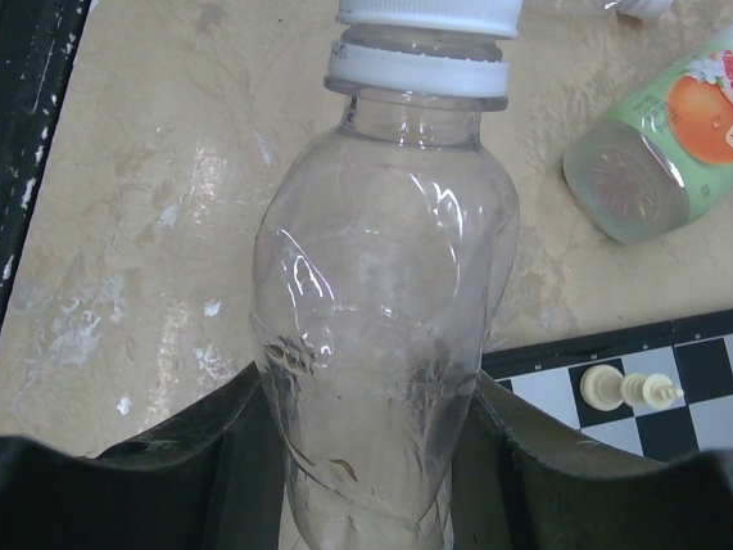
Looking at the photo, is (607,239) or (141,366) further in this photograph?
(607,239)

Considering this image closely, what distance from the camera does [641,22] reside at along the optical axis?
1.201 feet

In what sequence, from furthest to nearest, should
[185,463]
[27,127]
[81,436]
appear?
[27,127] > [81,436] > [185,463]

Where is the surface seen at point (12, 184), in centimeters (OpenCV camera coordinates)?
(-19.8, -5.1, 28.3)

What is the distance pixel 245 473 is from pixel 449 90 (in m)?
0.073

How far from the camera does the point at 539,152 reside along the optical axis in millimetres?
336

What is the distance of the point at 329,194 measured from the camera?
0.086 m

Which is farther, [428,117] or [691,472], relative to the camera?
[428,117]

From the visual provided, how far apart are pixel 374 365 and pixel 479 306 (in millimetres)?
21

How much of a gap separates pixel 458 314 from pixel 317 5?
310mm

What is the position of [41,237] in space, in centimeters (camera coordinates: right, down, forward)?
(-18.2, -2.1, 28.3)

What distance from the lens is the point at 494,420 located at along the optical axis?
8.8 centimetres

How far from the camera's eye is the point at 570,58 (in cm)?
35.2

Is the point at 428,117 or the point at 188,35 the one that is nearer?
the point at 428,117

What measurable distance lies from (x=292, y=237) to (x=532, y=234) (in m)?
0.265

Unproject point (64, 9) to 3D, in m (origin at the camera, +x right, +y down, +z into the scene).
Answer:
(-0.180, -0.158, 0.306)

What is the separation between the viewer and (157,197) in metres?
0.296

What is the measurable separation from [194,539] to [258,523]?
0.118ft

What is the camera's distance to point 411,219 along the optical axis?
82mm

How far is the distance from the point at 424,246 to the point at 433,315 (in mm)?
12

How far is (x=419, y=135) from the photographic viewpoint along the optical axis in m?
0.081

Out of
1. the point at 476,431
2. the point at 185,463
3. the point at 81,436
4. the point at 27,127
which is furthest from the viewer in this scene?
the point at 27,127

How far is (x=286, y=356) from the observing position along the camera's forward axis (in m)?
0.090
